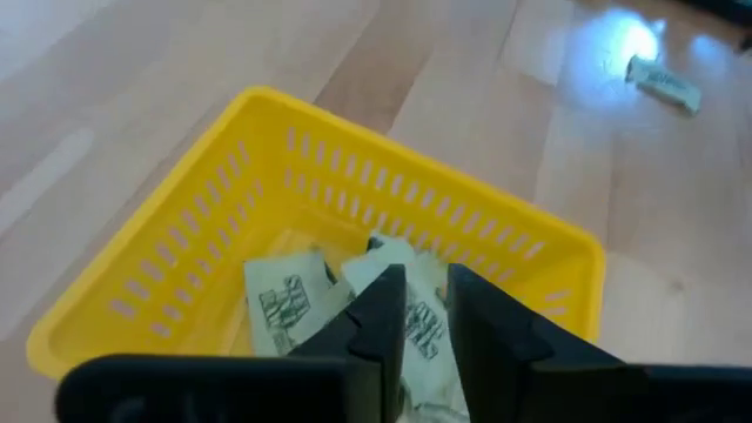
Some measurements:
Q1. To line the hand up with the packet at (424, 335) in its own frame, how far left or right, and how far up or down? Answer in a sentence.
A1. In the gripper's frame, pointing the fingers straight at the packet at (424, 335) calls for a shift of 0.007 m to the right and 0.037 m down.

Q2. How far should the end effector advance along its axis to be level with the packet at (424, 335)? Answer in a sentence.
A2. The approach-axis offset between the TCP and the packet at (424, 335) is 0.023 m.

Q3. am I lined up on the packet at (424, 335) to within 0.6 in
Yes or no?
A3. no

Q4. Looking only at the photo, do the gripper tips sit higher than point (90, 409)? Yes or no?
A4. Yes.

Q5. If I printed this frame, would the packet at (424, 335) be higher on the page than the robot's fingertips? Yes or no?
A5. No.

